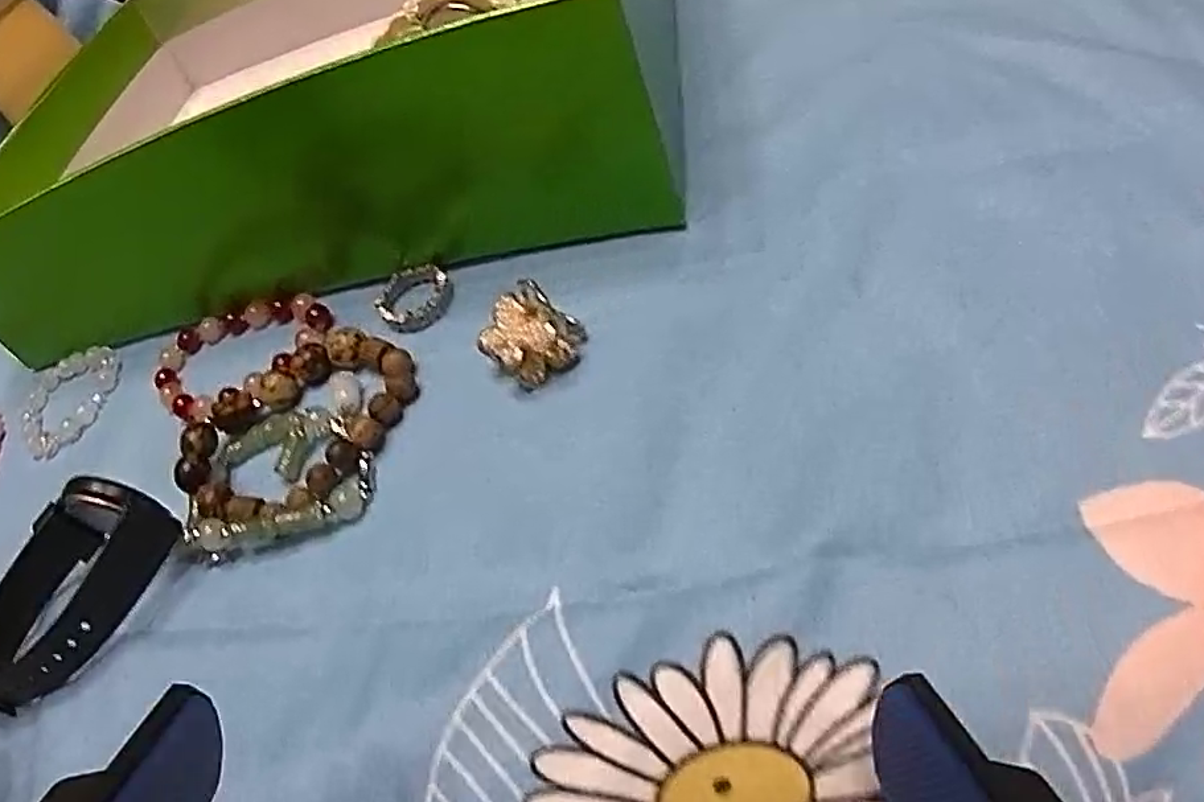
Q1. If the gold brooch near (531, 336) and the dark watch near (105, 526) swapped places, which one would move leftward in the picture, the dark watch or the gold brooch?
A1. The gold brooch.

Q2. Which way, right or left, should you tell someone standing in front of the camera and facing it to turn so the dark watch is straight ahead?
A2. Right.

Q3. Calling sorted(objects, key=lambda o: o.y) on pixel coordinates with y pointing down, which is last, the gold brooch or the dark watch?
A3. The dark watch.

